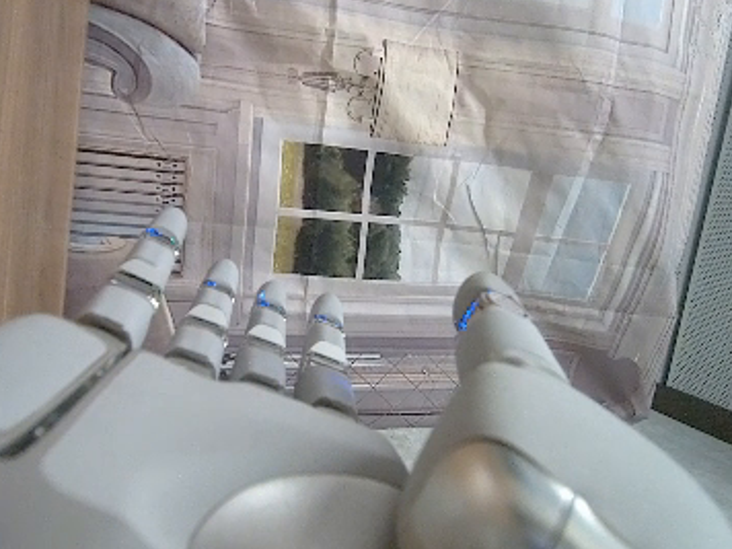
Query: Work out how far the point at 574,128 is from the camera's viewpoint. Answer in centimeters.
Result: 68.4 centimeters.
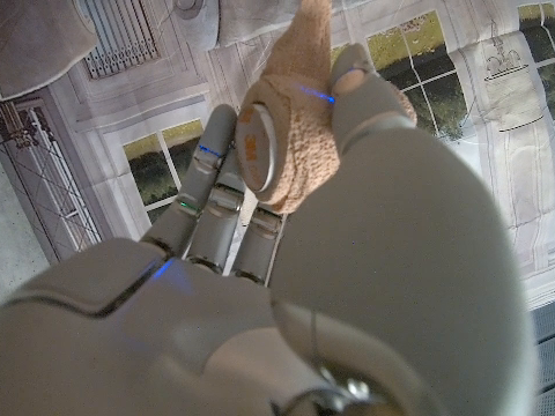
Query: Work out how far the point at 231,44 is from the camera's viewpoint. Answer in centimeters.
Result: 52.7 centimeters.
